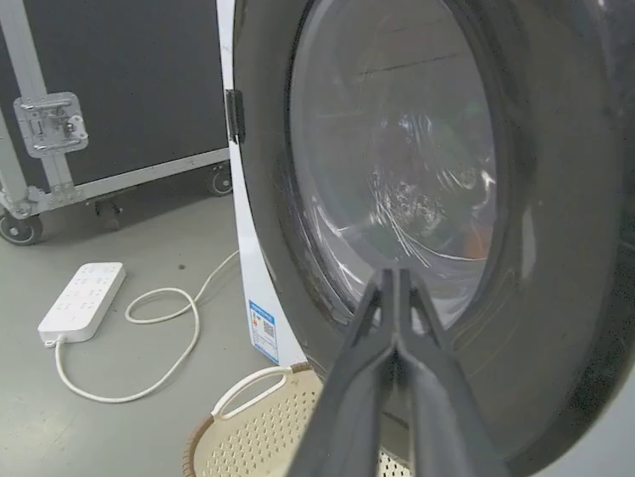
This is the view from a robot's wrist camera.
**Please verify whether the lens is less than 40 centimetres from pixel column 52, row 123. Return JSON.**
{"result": false}

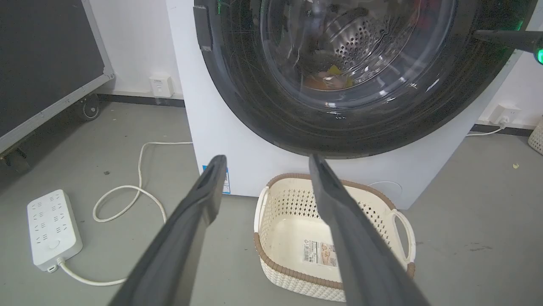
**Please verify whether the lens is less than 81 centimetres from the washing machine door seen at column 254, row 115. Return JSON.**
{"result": true}

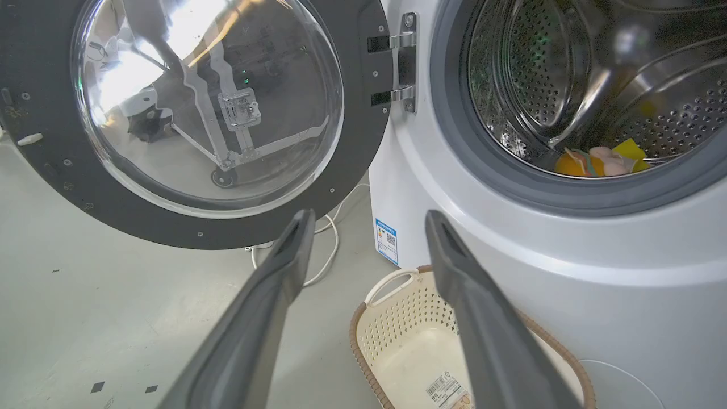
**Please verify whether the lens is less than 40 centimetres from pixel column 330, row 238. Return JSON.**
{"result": false}

